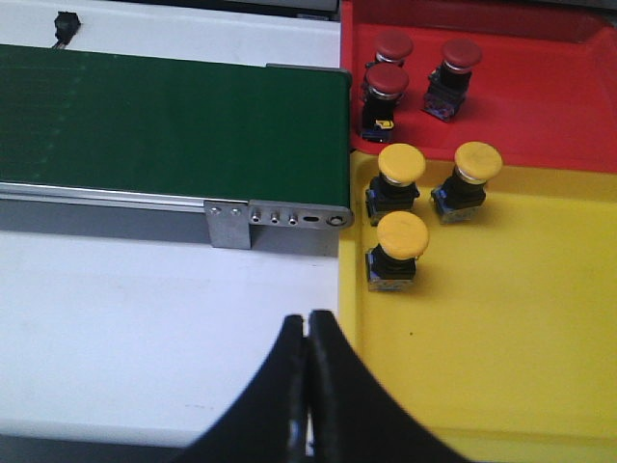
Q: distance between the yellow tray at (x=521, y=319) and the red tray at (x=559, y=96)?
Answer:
approximately 0.286m
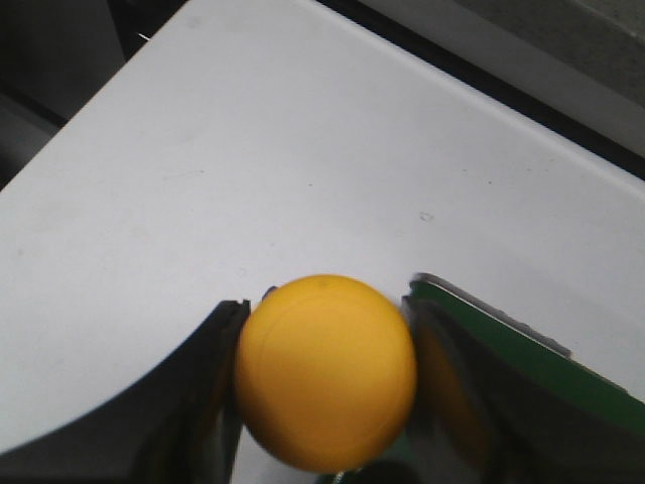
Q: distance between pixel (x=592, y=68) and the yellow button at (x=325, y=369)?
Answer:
approximately 0.301m
